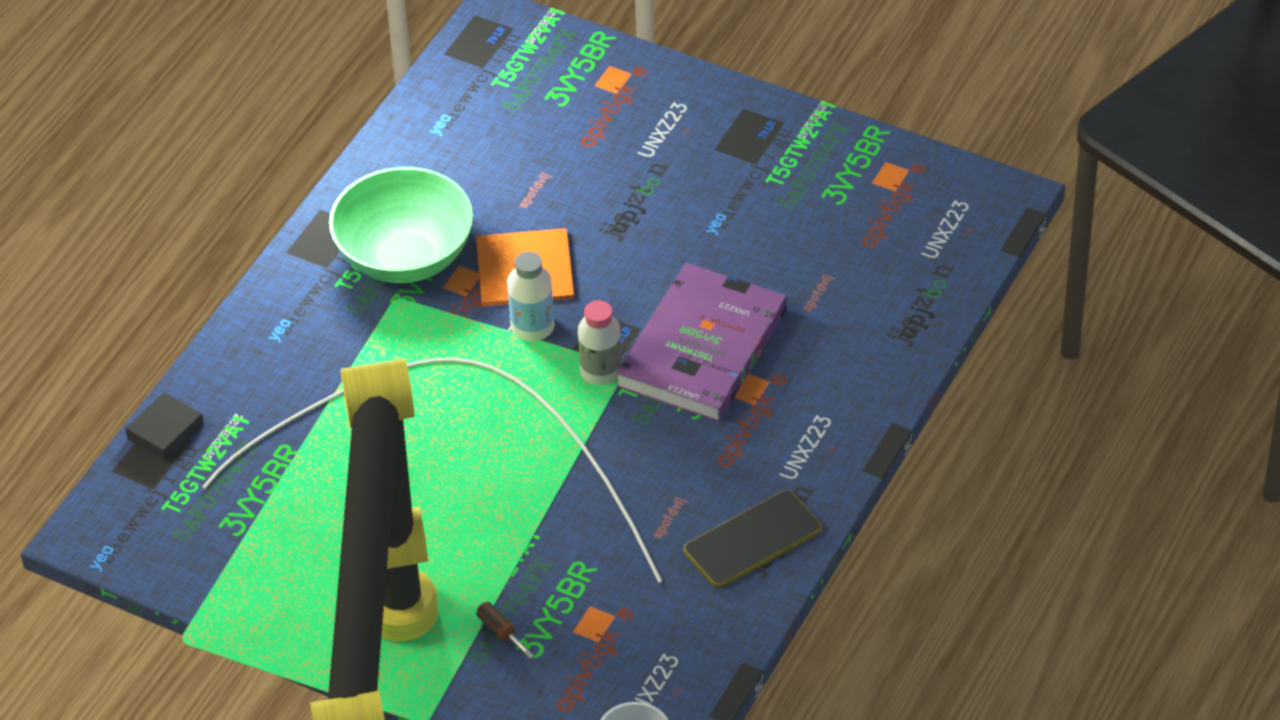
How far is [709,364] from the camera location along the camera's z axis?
4084 mm

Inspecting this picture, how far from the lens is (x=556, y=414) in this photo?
4.07 metres

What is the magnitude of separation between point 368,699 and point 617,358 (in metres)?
0.82

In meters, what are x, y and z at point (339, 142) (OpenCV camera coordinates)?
(-0.464, -0.336, 5.702)

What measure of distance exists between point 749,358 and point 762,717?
99.4 cm

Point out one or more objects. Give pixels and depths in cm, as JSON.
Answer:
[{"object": "phone", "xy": [752, 539], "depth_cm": 393.8}, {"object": "bowl", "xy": [401, 224], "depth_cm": 426.2}]

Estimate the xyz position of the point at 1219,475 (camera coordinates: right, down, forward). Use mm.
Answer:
(819, 163, 5216)

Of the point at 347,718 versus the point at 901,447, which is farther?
the point at 901,447

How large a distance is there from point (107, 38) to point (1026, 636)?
1837 millimetres

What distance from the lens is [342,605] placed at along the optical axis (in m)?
3.42

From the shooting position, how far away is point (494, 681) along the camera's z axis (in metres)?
3.83

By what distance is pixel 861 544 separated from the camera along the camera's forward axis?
16.897 feet

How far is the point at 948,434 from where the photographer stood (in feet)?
17.32

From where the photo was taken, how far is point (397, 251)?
4237 mm

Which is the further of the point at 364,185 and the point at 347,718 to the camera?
the point at 364,185

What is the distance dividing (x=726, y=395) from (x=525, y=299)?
249 mm

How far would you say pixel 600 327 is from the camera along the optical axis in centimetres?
403.9
